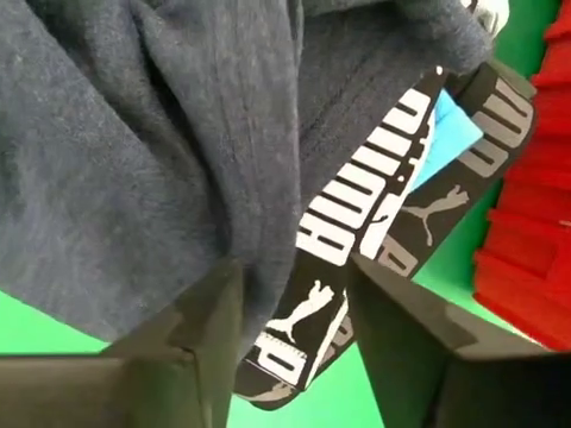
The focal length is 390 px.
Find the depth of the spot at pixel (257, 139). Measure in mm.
I'd say 109 millimetres.
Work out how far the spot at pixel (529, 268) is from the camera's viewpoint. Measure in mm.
Estimated at 261 millimetres.
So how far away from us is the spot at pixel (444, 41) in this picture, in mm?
Roughly 114 millimetres.
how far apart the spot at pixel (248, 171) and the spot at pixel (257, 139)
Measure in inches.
The distance is about 0.4 inches.
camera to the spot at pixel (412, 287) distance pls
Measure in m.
That's 0.085 metres.
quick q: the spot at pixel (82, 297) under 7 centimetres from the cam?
no
